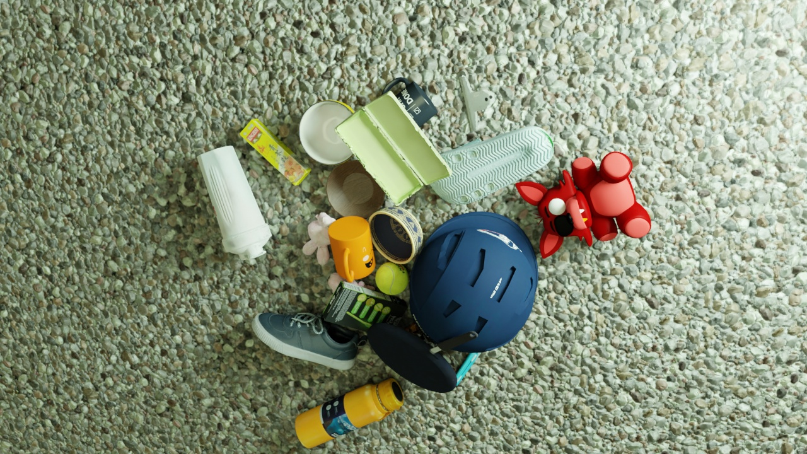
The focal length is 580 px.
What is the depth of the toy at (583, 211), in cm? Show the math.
Opposite edges: (522, 199), (632, 163)
Real size parallel to the image plane ~ 20.3 cm
Size in pixels = sqrt((632 - 522)**2 + (199 - 163)**2) = 116 px
Distance = focal length * real size / size in pixels = 580 * 20.3 / 116 = 101.5 cm
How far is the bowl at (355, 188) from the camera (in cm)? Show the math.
Opposite edges: (333, 168), (371, 214)
Real size parallel to the image plane ~ 11.6 cm
Size in pixels = sqrt((371 - 333)**2 + (214 - 168)**2) = 60 px
Distance = focal length * real size / size in pixels = 580 * 11.6 / 60 = 112.1 cm
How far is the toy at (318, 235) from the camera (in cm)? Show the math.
Opposite edges: (329, 215), (317, 262)
Real size parallel to the image plane ~ 9.6 cm
Size in pixels = sqrt((329 - 317)**2 + (262 - 215)**2) = 49 px
Distance = focal length * real size / size in pixels = 580 * 9.6 / 49 = 113.6 cm
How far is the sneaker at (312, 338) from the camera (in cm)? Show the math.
Opposite edges: (252, 322), (357, 350)
Real size parallel to the image plane ~ 22.2 cm
Size in pixels = sqrt((357 - 252)**2 + (350 - 322)**2) = 109 px
Distance = focal length * real size / size in pixels = 580 * 22.2 / 109 = 118.1 cm
